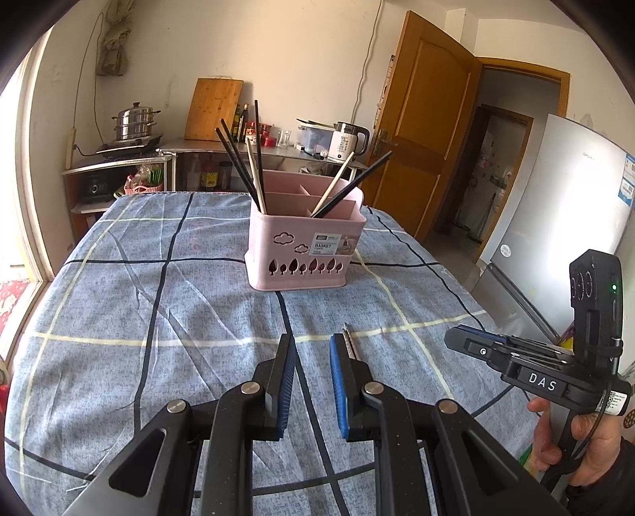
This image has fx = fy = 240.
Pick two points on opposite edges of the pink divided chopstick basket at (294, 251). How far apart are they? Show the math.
Real size ≈ 17.2 cm
Edges: (299, 289), (313, 175)
Size in pixels = sqrt((313 - 299)^2 + (289 - 175)^2) = 115 px
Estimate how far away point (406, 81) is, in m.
1.072
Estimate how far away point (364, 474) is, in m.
0.160
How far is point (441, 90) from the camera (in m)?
1.130
